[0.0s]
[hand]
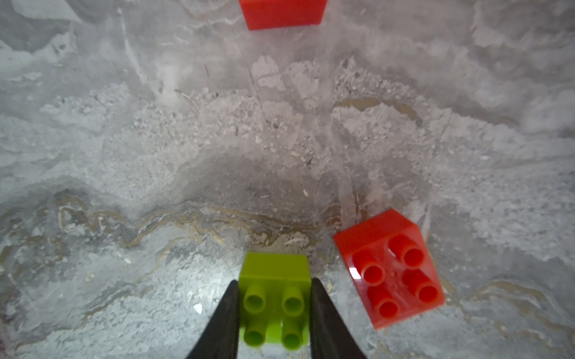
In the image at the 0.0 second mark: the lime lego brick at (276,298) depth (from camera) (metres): 0.08
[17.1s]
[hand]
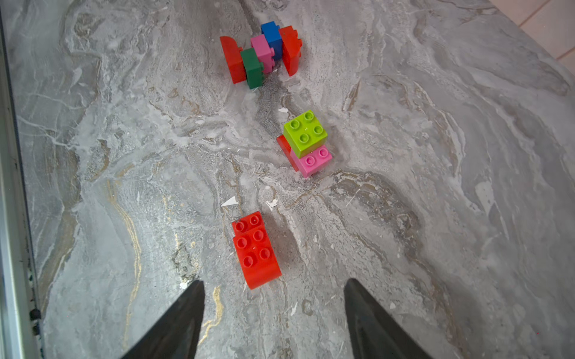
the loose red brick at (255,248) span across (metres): 0.03
